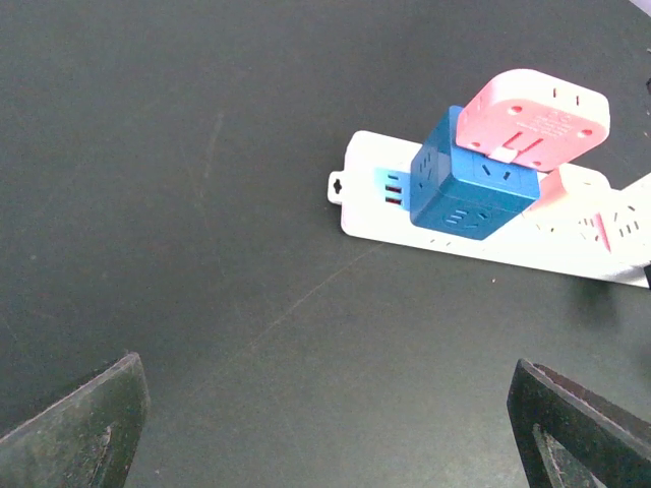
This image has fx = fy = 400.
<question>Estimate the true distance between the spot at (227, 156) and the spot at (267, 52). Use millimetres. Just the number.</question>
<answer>124</answer>
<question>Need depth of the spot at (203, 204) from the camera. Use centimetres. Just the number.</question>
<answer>28.0</answer>
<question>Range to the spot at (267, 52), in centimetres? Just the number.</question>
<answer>36.0</answer>
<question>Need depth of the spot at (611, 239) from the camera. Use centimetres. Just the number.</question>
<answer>31.2</answer>
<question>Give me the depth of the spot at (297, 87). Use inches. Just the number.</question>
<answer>13.8</answer>
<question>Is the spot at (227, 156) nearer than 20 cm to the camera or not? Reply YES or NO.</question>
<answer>NO</answer>
